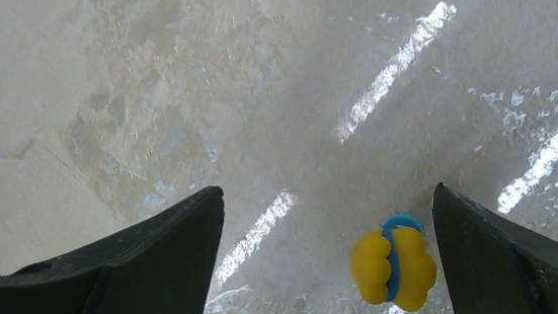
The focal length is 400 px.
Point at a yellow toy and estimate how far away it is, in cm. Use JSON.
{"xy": [394, 269], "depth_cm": 13.9}
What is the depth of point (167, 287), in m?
0.099
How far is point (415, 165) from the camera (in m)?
0.182
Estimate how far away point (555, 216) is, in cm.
16.9
